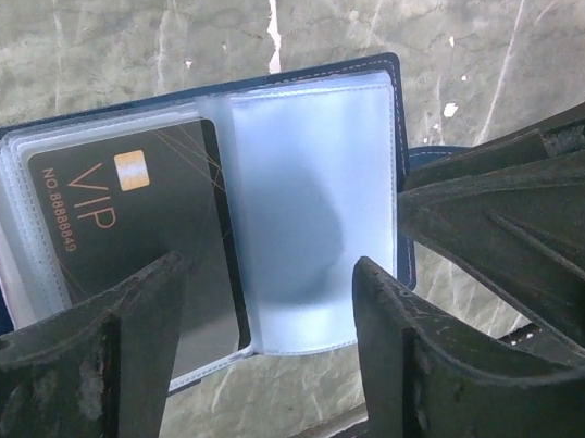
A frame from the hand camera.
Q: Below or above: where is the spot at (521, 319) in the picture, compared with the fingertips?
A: below
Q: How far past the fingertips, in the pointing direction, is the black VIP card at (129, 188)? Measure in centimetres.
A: 0.9
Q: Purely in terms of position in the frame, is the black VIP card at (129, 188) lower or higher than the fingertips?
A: higher
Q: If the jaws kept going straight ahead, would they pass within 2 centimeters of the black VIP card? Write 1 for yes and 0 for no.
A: 0
